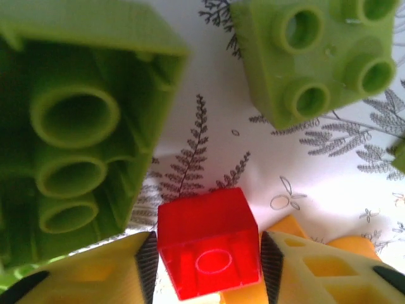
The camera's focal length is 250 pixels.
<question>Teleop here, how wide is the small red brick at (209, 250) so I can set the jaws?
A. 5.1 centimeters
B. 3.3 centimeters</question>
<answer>B</answer>
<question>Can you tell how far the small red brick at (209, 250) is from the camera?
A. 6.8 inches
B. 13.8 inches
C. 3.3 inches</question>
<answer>C</answer>
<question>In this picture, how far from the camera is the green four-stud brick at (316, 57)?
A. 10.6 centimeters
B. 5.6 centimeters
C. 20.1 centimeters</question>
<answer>B</answer>
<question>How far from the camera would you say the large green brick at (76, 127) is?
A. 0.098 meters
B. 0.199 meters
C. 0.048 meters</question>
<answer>C</answer>
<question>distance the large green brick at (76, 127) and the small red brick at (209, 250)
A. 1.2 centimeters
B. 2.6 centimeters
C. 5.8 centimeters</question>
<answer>C</answer>
